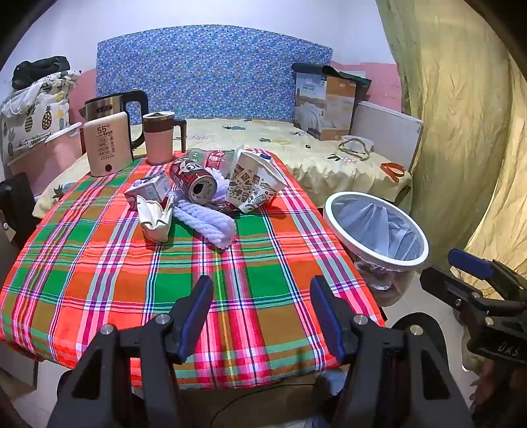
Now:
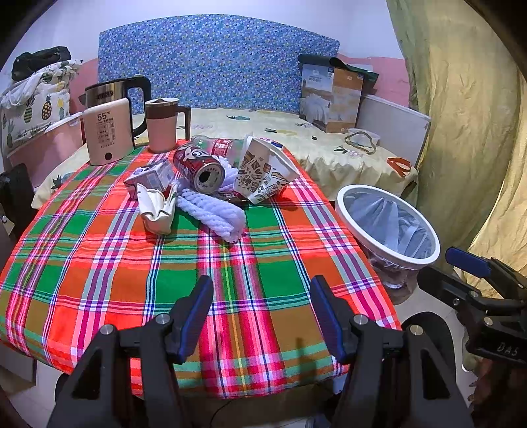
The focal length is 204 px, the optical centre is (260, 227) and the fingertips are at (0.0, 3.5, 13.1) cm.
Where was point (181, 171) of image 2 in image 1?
[177, 183]
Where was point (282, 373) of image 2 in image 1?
[266, 365]
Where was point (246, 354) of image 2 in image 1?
[234, 348]
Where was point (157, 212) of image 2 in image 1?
[155, 222]
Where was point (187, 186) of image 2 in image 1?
[182, 198]
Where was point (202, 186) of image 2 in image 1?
[196, 197]
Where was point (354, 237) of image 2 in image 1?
[340, 242]
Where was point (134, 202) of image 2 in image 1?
[134, 212]
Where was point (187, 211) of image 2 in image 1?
[183, 220]
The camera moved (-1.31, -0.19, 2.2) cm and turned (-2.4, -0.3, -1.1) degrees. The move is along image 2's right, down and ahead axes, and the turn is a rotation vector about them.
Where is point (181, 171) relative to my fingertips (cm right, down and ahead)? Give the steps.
In image 1: (177, 183)
Lens distortion: small
Corrected for the turn = (177, 183) rotated by (2.4, 0.3, 1.1) degrees = (178, 172)
Shift in x = 178 - 181 = -3 px, too small to triangulate
Depth by eye ~ 27.1 cm
Right of the camera ~ -11.4 cm
Down from the camera ~ -8.1 cm
From the fingertips = (right, down, depth) - fingertips = (-11.4, -8.1, 27.1) - (0.0, 3.5, 13.1) = (-11.4, -11.6, 14.0) cm
Would the fingertips close on that exact spot? no
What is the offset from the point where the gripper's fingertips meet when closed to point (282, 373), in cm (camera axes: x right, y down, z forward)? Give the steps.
In image 1: (266, 365)
Lens distortion: too large to triangulate
Depth by eye ~ 13.3 cm
Right of the camera ~ 1.7 cm
Down from the camera ~ 11.9 cm
From the fingertips = (right, down, depth) - fingertips = (1.7, 11.9, 13.3) - (0.0, 3.5, 13.1) = (1.7, 8.4, 0.2) cm
Would the fingertips close on that exact spot? no
